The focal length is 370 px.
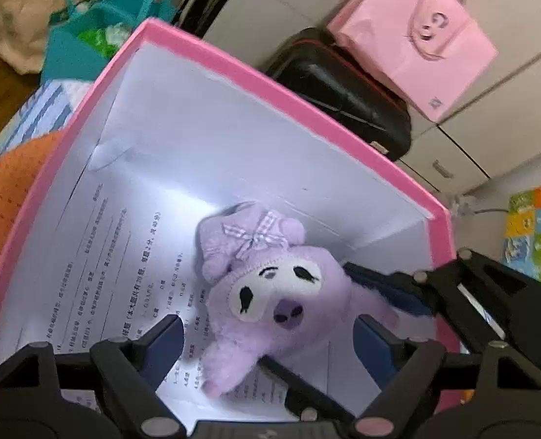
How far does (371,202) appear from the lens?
21.3 centimetres

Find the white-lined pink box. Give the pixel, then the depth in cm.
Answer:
[241,76], 15.4 cm

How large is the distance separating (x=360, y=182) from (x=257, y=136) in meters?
0.06

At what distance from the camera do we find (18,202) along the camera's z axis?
16.0 cm

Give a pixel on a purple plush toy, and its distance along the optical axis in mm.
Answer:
(276,296), 148 mm

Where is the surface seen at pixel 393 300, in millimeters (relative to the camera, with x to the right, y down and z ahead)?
(64, 41, 178)

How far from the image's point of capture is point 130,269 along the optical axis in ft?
0.62

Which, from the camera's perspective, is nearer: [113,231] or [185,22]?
[113,231]

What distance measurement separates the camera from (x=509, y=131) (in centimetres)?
92.2

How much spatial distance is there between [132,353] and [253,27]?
891 mm

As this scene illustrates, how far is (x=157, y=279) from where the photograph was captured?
0.644 feet

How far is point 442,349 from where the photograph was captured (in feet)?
0.29

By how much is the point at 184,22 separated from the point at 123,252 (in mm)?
882

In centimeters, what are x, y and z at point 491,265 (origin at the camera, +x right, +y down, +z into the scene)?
(10.7, 2.1, 15.2)

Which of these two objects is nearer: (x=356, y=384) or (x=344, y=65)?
(x=356, y=384)

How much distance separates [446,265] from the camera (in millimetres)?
166

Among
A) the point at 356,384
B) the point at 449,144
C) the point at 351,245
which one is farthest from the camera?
the point at 449,144

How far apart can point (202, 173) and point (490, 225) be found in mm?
1143

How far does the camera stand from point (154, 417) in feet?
0.20
